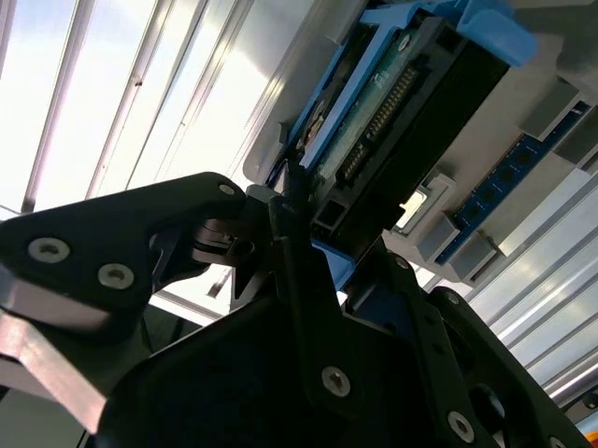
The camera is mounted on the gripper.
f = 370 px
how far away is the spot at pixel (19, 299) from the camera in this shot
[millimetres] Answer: 63 millimetres
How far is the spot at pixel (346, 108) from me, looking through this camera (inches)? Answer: 5.5 inches
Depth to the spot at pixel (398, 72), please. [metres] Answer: 0.106 metres
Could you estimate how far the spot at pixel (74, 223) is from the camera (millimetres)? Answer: 76 millimetres
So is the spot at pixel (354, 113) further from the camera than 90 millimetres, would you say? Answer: Yes
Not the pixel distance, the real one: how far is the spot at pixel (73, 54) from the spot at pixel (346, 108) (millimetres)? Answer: 195 millimetres
